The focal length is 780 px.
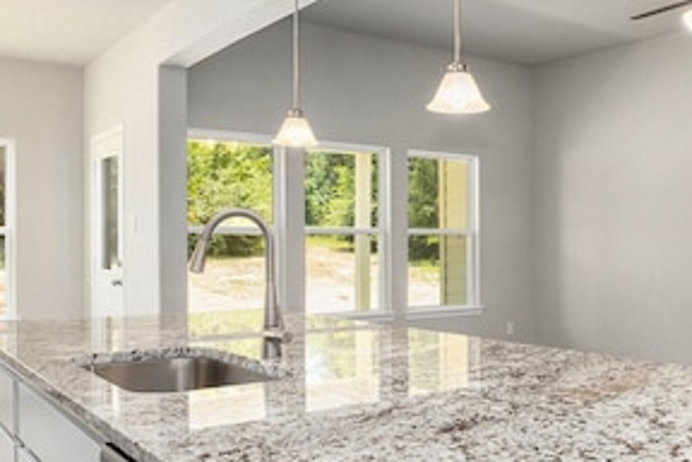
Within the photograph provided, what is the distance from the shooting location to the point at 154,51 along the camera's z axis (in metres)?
5.26

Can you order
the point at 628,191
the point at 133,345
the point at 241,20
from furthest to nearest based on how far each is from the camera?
the point at 628,191, the point at 241,20, the point at 133,345

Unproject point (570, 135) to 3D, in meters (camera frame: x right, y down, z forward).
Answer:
(2.05, -0.86, 6.90)

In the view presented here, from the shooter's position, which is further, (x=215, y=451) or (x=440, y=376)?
(x=440, y=376)

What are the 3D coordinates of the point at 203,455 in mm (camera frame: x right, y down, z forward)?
(-202, 328, 1172)

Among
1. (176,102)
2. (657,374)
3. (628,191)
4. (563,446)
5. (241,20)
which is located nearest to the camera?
(563,446)

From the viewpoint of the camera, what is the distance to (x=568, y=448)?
1119 mm

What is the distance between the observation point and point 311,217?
6280mm

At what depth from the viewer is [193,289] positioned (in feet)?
20.1

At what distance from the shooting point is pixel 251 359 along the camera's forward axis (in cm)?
209

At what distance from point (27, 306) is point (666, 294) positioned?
5.13m

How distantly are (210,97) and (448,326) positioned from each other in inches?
108

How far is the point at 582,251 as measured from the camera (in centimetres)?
678

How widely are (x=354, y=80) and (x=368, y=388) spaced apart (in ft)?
16.1

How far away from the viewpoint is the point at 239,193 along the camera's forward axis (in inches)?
240

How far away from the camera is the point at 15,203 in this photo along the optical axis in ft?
21.6

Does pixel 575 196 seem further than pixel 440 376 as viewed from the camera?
Yes

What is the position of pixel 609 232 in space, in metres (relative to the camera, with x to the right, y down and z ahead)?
(2.29, 0.01, 6.53)

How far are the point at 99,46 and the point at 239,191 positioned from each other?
1.48 metres

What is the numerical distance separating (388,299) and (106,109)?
2.62 meters

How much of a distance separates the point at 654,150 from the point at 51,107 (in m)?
4.92

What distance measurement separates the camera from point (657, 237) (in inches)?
241

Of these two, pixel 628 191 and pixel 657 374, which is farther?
pixel 628 191
